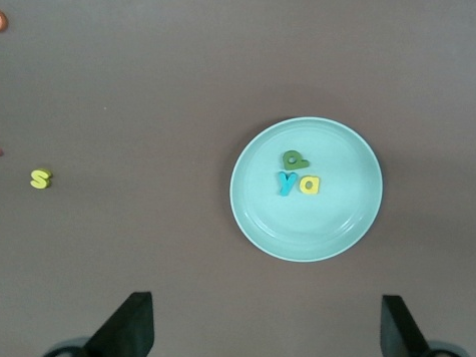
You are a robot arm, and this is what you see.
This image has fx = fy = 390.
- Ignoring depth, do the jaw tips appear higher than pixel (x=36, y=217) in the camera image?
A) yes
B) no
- B) no
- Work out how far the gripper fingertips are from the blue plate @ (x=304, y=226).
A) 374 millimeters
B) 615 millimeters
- A) 374 millimeters
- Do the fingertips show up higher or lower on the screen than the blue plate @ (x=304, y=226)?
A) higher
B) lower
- B) lower
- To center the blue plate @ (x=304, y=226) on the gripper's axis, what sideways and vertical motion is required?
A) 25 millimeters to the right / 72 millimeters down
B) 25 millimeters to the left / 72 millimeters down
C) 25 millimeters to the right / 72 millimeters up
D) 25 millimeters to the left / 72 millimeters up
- A) 25 millimeters to the right / 72 millimeters down
